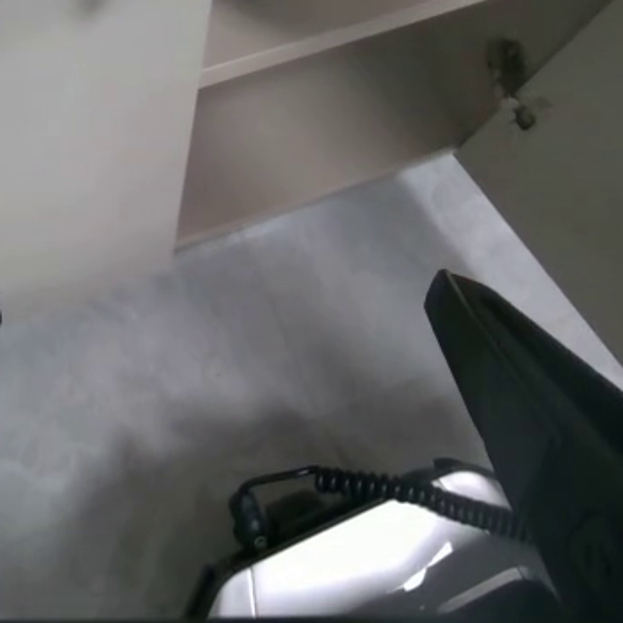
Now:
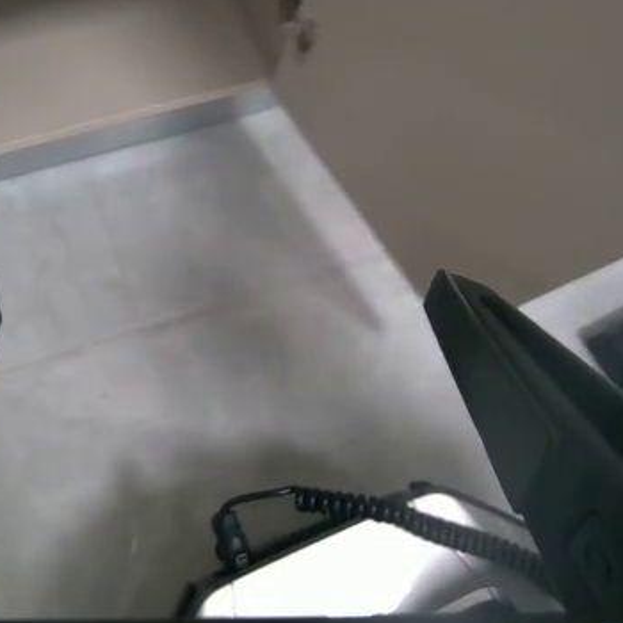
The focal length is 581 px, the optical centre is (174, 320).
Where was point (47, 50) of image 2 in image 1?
[236, 128]
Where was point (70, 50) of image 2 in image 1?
[259, 127]
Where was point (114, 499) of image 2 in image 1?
hidden
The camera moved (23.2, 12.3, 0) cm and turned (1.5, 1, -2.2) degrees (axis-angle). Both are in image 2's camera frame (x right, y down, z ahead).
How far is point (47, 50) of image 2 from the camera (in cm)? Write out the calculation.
In image 1: (236, 128)
Lens distortion: small
Without the rotation = (236, 128) rotated by (-1.5, -1, 2.2) degrees = (232, 147)
Disparity in x = 232 - 47 = 185 px
Pixels from centre = 232 - 174 = 58 px
Depth = (focal length × move right - pixels from centre × move ahead) / disparity = (581 × 23.2 - 58 × 0) / 185 = (13479.2 - 0) / 185 = 13479.2 / 185 = 72.9 cm
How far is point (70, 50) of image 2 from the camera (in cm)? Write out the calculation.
In image 1: (259, 127)
Lens distortion: small
Without the rotation = (259, 127) rotated by (-1.5, -1, 2.2) degrees = (255, 147)
Disparity in x = 255 - 70 = 185 px
Pixels from centre = 255 - 174 = 81 px
Depth = (focal length × move right - pixels from centre × move ahead) / disparity = (581 × 23.2 - 81 × 0) / 185 = (13479.2 - 0) / 185 = 13479.2 / 185 = 72.9 cm
